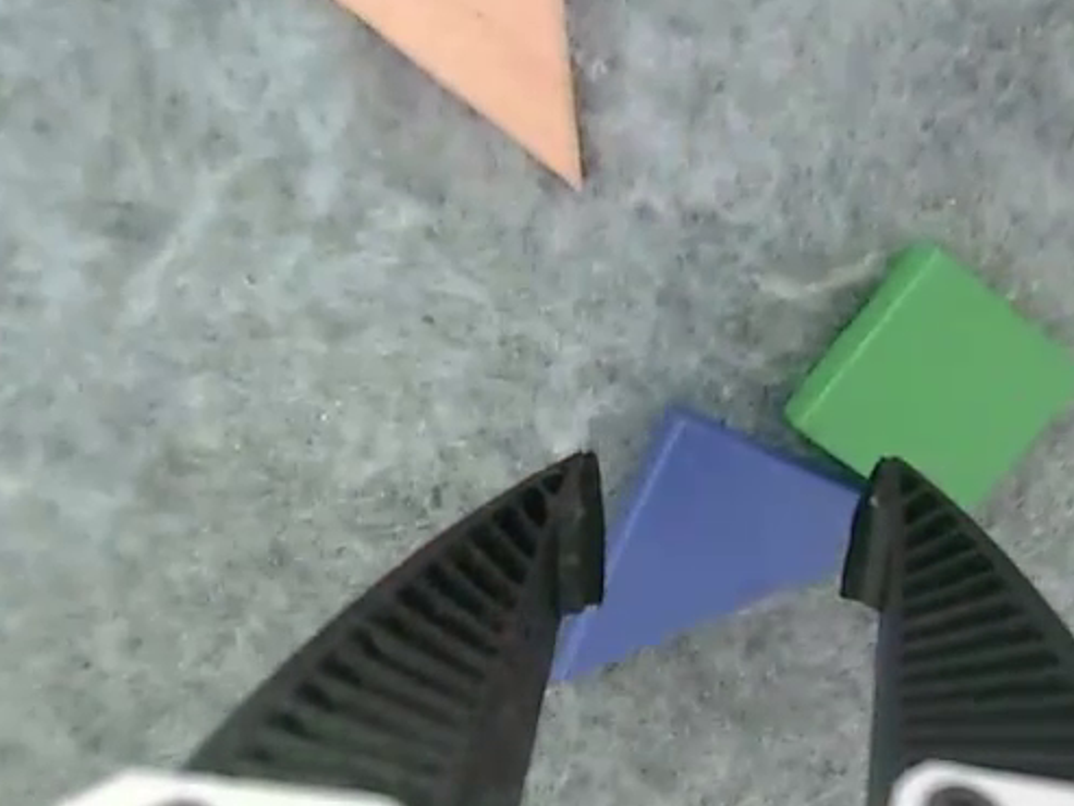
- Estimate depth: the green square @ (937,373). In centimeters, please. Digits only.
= 15.5
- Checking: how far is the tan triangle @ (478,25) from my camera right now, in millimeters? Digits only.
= 132
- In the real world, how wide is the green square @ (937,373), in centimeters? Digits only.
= 3.7
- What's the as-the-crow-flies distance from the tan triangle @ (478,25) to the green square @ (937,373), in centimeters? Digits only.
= 8.6
